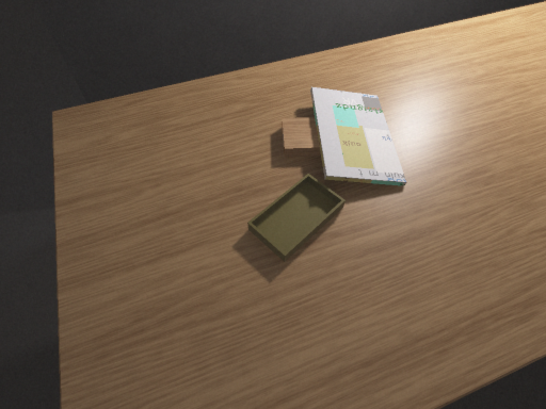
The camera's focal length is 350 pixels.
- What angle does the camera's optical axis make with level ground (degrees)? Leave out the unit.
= 55
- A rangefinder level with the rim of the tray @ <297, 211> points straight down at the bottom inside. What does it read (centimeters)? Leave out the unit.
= 1.3
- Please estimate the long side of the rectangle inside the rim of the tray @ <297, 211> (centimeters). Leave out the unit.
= 10.1
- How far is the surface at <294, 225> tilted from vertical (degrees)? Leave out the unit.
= 90
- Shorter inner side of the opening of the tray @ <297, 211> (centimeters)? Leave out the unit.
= 5.5
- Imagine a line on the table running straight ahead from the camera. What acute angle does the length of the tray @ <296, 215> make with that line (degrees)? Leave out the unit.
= 45
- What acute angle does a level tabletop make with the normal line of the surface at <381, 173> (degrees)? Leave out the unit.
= 80
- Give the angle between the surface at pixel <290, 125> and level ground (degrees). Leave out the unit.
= 0
